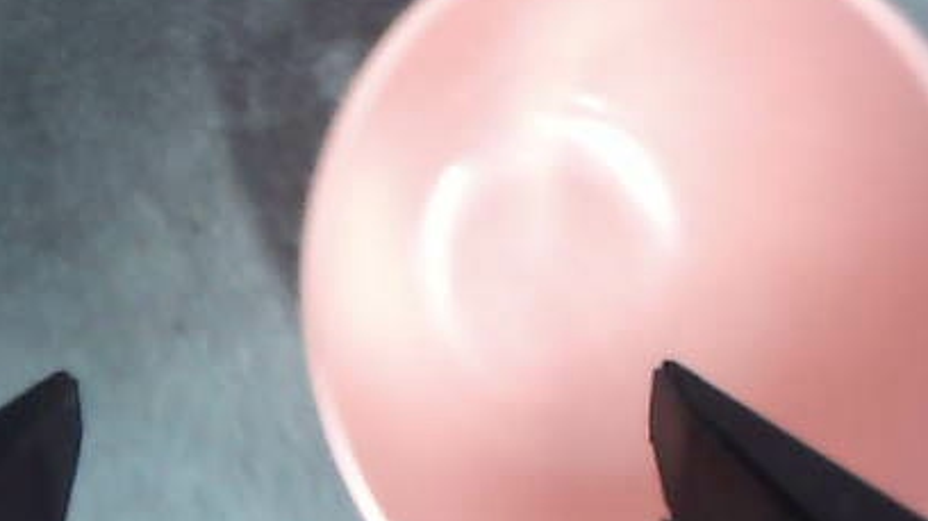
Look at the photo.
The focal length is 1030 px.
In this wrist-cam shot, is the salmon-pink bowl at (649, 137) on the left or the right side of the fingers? right
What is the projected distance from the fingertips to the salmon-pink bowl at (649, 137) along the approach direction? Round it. 10 centimetres
